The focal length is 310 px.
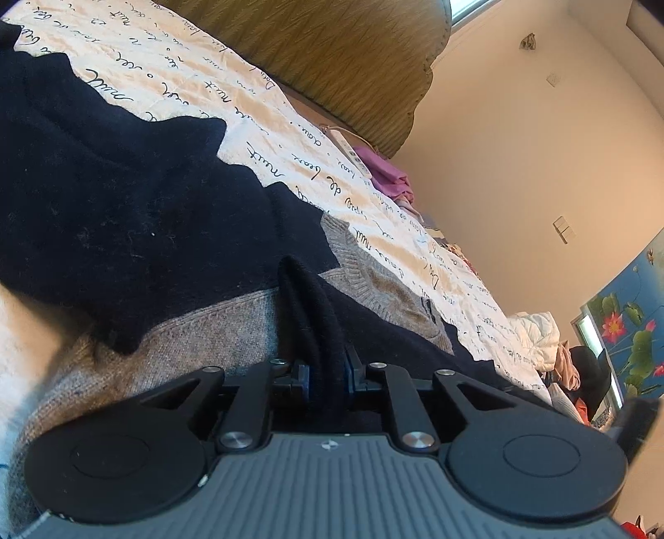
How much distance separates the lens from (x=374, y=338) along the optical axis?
186 millimetres

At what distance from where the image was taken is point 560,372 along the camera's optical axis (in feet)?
2.77

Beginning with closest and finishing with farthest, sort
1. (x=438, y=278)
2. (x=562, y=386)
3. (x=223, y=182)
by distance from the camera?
(x=223, y=182), (x=438, y=278), (x=562, y=386)

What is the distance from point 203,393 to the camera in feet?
0.25

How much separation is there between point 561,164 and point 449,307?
6.398 ft

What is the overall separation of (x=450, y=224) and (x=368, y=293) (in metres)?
1.90

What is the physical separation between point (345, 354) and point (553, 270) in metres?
2.15

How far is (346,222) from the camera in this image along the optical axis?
292 mm

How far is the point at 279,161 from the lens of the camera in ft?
0.93

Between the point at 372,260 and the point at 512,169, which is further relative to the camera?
the point at 512,169

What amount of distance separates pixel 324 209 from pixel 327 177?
65 millimetres

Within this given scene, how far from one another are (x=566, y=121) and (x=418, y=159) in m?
1.20

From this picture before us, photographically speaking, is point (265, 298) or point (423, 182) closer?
point (265, 298)

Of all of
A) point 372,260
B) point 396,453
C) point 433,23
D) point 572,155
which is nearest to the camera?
point 396,453

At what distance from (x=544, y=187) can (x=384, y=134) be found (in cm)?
114.0

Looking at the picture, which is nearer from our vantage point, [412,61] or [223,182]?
[223,182]

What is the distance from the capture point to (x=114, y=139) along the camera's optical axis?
0.11 m

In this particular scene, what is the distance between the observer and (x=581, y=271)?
1.57 meters

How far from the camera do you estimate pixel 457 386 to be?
0.08 metres

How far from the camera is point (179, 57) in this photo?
0.820ft

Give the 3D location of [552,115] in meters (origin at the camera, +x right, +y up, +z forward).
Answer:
(1.580, 1.154, 1.512)

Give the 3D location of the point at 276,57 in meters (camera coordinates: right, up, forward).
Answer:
(-0.160, 0.693, 0.777)

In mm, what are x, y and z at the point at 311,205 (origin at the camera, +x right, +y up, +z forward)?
(-14, 63, 258)
